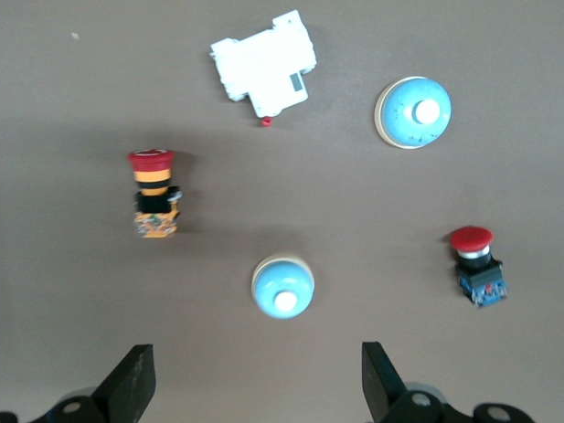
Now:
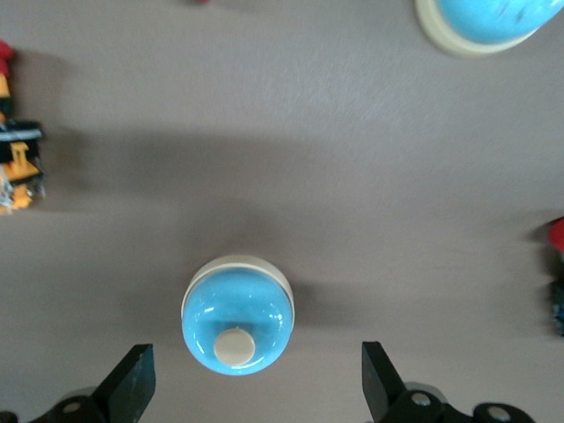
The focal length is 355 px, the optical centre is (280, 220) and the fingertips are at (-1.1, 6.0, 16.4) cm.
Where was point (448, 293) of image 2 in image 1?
[398, 272]
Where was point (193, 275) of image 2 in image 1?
[257, 265]
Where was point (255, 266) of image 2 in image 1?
[292, 259]
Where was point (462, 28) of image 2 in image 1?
[397, 140]
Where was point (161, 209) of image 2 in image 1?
[240, 230]
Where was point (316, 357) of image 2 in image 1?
[324, 310]
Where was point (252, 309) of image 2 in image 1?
[293, 281]
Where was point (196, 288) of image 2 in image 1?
[262, 271]
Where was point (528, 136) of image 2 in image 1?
[437, 186]
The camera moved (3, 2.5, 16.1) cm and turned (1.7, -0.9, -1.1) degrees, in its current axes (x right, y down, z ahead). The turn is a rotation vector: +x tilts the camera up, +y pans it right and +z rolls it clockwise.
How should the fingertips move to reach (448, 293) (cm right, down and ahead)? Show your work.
Match in image 1: (398, 272)
Lens distortion: small
Without the rotation = (398, 272) rotated by (-1.7, 0.9, 1.1) degrees = (404, 285)
Parallax in x = 404 − 448 = -44 px
Pixels from centre = 404 − 280 = 124 px
Depth = (focal length × move right − pixels from centre × move ahead) / parallax = (355 × 3 − 124 × 16.1) / (-44) = (1065 − 1996.4) / (-44) = -931.4 / (-44) = 21.2 cm
Right of the camera = (x − centre x) × depth / focal length = (448 − 280) × 21.2 / 355 = 10.0 cm
Down from the camera = (y − centre y) × depth / focal length = (293 − 220) × 21.2 / 355 = 4.4 cm
Offset = (right, down, depth) − fingertips = (10.0, 4.4, 21.2) − (-1.1, 6.0, 16.4) = (11.1, -1.6, 4.8) cm
Would closing now pinch that exact spot? no
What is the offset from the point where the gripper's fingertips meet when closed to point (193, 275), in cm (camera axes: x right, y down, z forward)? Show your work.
Match in image 1: (257, 265)
Lens distortion: small
Without the rotation = (257, 265) rotated by (-1.7, 0.9, 1.1) degrees = (262, 275)
Parallax in x = 262 − 193 = 69 px
Pixels from centre = 262 − 280 = -18 px
Depth = (focal length × move right − pixels from centre × move ahead) / parallax = (355 × 3 − (-18) × 16.1) / 69 = (1065 − (-289.8)) / 69 = 1354.8 / 69 = 19.6 cm
Right of the camera = (x − centre x) × depth / focal length = (193 − 280) × 19.6 / 355 = -4.8 cm
Down from the camera = (y − centre y) × depth / focal length = (275 − 220) × 19.6 / 355 = 3.0 cm
Offset = (right, down, depth) − fingertips = (-4.8, 3.0, 19.6) − (-1.1, 6.0, 16.4) = (-3.7, -3.0, 3.2) cm
Would closing now pinch that exact spot? no
